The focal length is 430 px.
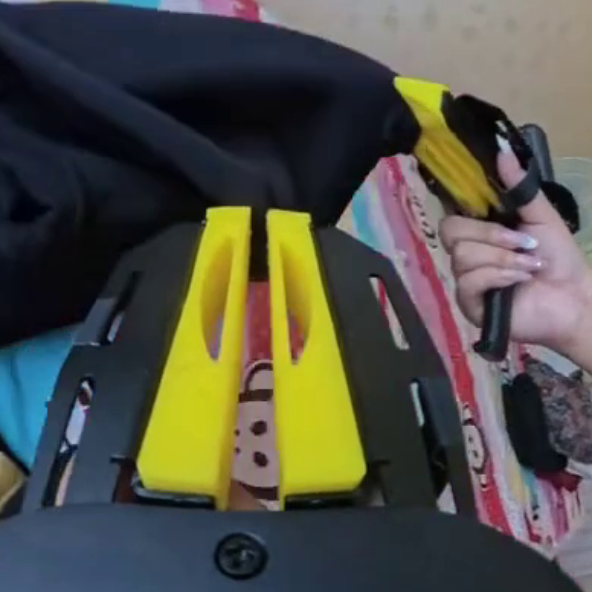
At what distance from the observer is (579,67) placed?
213.1cm

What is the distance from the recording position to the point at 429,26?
185.9 cm

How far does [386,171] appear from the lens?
1.82 metres

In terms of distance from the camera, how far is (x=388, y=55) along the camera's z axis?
1983 mm
